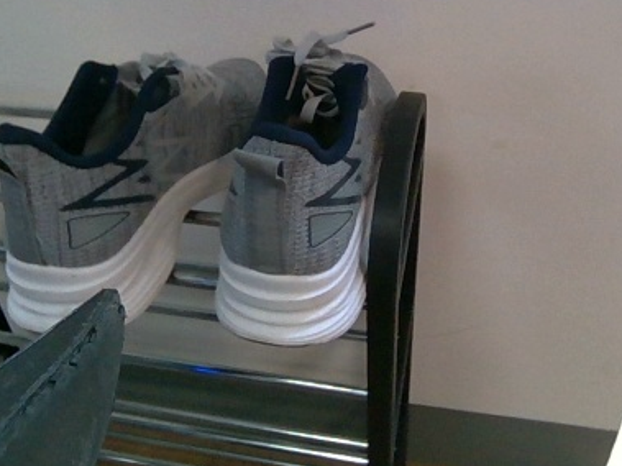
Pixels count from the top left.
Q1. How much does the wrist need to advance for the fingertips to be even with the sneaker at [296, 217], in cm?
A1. 17.8

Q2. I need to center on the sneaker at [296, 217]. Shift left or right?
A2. left

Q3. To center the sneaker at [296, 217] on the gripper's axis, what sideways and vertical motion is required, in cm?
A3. 3.0 left / 10.5 down

